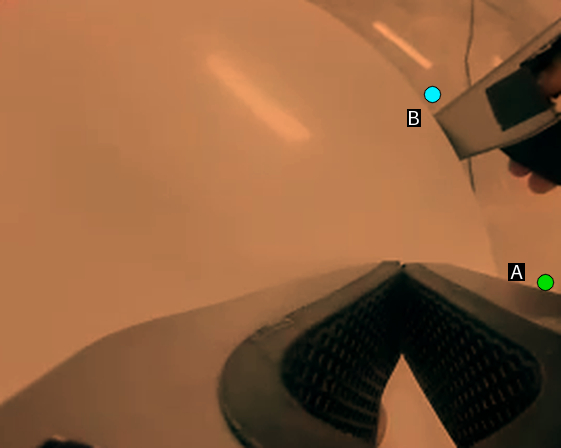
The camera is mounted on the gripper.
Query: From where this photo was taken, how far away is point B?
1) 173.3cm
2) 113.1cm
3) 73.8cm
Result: 3
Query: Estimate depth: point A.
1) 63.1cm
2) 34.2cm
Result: 1
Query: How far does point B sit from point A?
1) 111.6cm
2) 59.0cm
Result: 2
